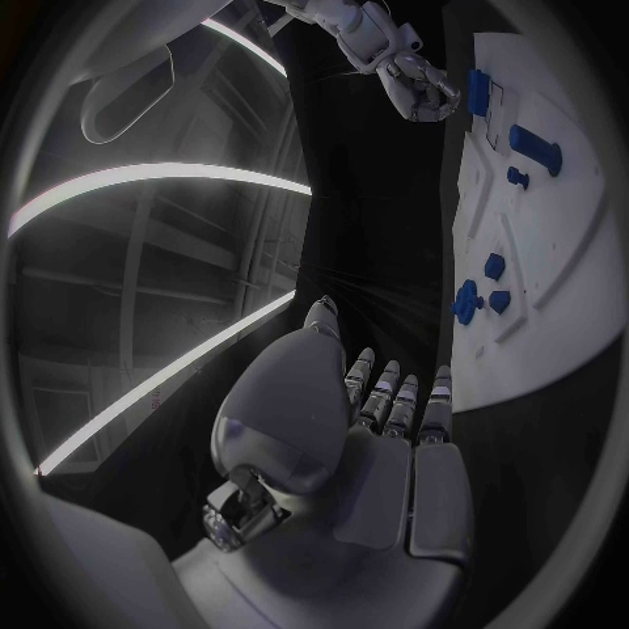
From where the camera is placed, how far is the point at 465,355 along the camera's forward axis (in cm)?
20.2

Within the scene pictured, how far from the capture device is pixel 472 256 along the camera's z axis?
21.5 cm

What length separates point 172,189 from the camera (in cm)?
146.2

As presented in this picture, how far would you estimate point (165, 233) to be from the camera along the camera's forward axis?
1471mm
